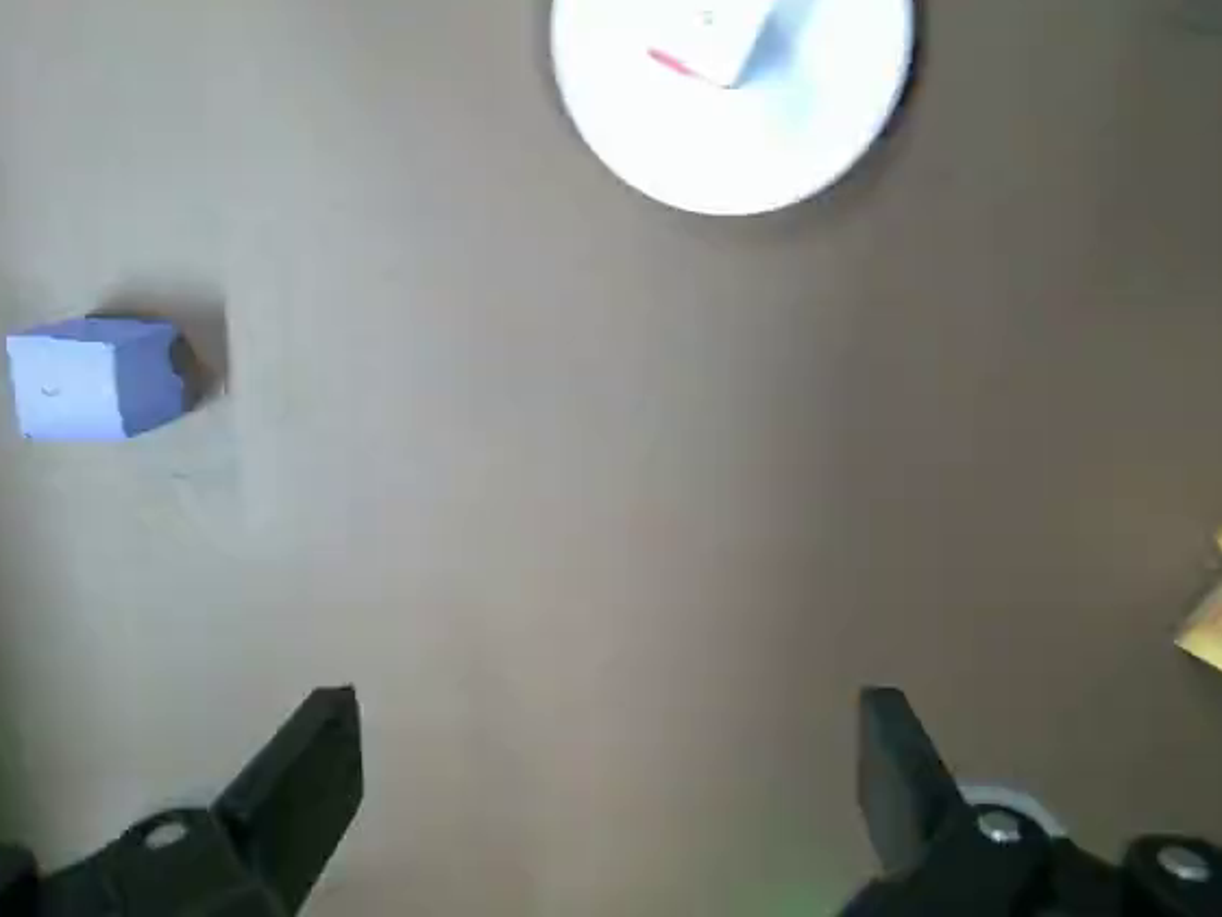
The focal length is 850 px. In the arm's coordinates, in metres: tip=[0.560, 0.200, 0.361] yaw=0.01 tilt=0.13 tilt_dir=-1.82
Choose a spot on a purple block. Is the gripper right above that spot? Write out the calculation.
Purple block: at (90, 377)
Where the gripper would land: (669, 345)
Offset right in the picture ≈ -0.308 m
Offset up in the picture ≈ -0.004 m
Picture right, in the arm's axes = (cos(yaw), sin(yaw)) = (cos(0.01), sin(0.01)) = (1.000, 0.010)
Picture up, in the arm's axes = (-sin(yaw), cos(yaw)) = (-0.010, 1.000)
Move = offset right × picture right + offset up × picture up = -0.308 × (1.000, 0.010) + (-0.004) × (-0.010, 1.000) = (-0.308, -0.007) m
New position = tip + move = (0.560, 0.200) + (-0.308, -0.007) = (0.252, 0.193) m
Length of the move = √((-0.308)² + (-0.007)²) = 0.308 m
Lined up (within 0.02 m)? 0.308 ≥ 0.02, so no
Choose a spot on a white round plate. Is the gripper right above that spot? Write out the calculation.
White round plate: at (743, 149)
Where the gripper would land: (669, 345)
Offset right in the picture ≈ 0.042 m
Offset up in the picture ≈ 0.112 m
Picture right, in the arm's axes = (cos(yaw), sin(yaw)) = (cos(0.01), sin(0.01)) = (1.000, 0.010)
Picture up, in the arm's axes = (-sin(yaw), cos(yaw)) = (-0.010, 1.000)
Move = offset right × picture right + offset up × picture up = 0.042 × (1.000, 0.010) + 0.112 × (-0.010, 1.000) = (0.041, 0.112) m
New position = tip + move = (0.560, 0.200) + (0.041, 0.112) = (0.601, 0.312) m
Length of the move = √(0.041² + 0.112²) = 0.119 m
Lined up (within 0.02 m)? 0.119 ≥ 0.02, so no
